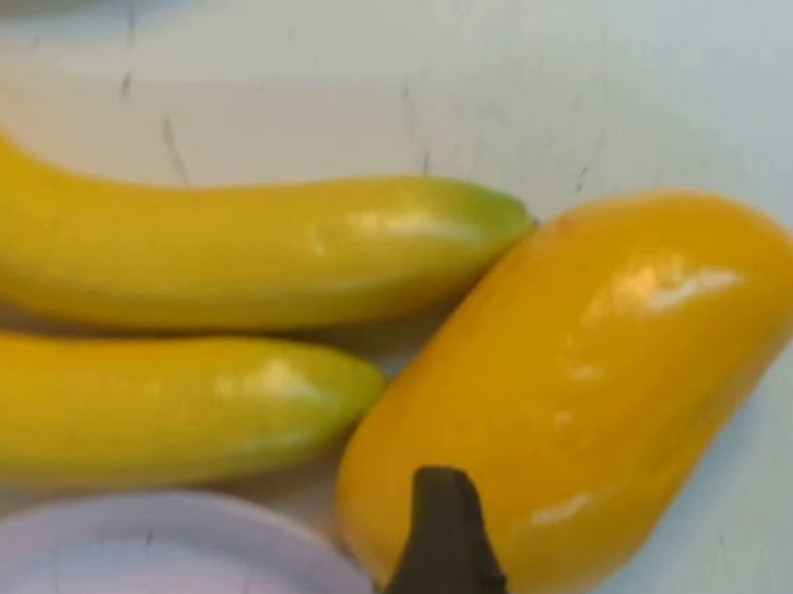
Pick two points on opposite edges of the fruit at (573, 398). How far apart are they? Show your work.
Actual span ~ 6.0 cm
Edges: (459, 309), (682, 483)
Span in the image = sqrt((682 - 459)**2 + (483 - 309)**2) = 283 px
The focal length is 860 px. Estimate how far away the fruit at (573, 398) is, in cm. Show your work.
Depth = focal length * actual span / span in the image = 860 * 6.0 / 283 = 18.2 cm
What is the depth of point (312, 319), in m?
0.209
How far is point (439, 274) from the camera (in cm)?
20.3
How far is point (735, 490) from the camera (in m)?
0.216
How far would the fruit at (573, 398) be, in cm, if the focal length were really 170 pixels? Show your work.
Depth = focal length * actual span / span in the image = 170 * 6.0 / 283 = 3.6 cm
